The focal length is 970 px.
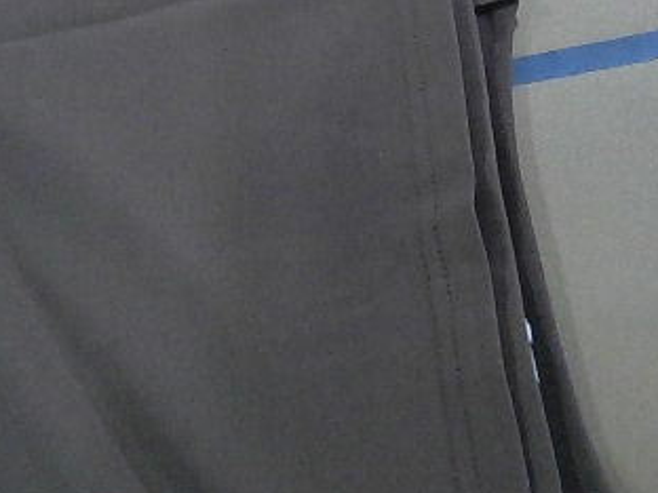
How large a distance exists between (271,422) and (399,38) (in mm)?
134

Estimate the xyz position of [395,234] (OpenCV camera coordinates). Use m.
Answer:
(0.021, -0.004, 0.307)

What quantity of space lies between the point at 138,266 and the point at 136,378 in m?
0.04

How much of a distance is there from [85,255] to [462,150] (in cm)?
13.6

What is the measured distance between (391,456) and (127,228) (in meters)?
0.12

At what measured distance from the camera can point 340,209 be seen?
316mm

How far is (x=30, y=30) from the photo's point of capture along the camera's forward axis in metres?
0.39

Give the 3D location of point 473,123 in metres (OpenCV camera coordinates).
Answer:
(0.046, -0.039, 0.308)

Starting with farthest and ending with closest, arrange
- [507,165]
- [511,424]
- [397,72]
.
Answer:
[397,72] → [507,165] → [511,424]

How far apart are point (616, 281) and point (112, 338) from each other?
0.533ft

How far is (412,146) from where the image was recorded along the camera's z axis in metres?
0.31

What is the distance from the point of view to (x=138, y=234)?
0.34m

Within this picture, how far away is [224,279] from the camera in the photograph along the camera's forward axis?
0.32 meters

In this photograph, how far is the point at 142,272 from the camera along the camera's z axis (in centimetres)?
33.2

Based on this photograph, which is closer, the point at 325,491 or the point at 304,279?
the point at 325,491

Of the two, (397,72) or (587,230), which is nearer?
(587,230)

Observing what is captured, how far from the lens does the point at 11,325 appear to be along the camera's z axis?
0.34 metres

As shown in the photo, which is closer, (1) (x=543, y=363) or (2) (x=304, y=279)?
(1) (x=543, y=363)

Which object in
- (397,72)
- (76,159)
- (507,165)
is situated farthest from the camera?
(76,159)

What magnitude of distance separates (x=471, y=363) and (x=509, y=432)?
0.88 inches

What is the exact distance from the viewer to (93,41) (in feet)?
1.23

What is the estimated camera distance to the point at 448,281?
295mm

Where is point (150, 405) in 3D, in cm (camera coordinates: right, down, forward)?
(-5.7, 5.1, 31.5)
